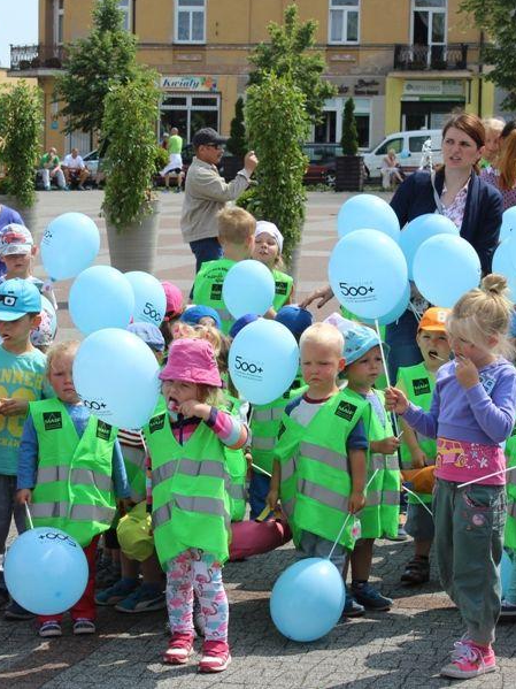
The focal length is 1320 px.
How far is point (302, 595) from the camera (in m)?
5.305
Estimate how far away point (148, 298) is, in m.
6.922
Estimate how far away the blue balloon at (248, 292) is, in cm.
716.4
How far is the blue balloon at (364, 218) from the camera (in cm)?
759.4
